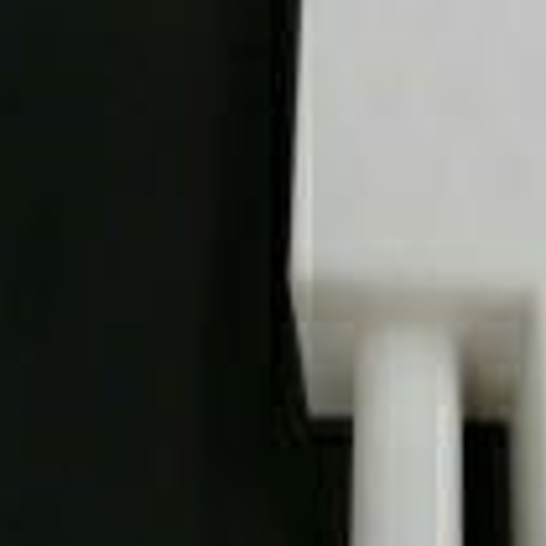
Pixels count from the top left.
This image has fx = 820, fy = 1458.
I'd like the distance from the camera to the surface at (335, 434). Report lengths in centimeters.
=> roughly 12.5 cm
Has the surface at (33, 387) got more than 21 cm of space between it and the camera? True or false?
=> false
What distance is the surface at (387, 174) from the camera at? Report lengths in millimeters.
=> roughly 104 mm
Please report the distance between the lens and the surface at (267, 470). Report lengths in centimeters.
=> roughly 12.5 cm
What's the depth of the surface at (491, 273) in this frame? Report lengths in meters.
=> roughly 0.099 m
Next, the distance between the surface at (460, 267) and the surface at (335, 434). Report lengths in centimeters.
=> roughly 3.2 cm
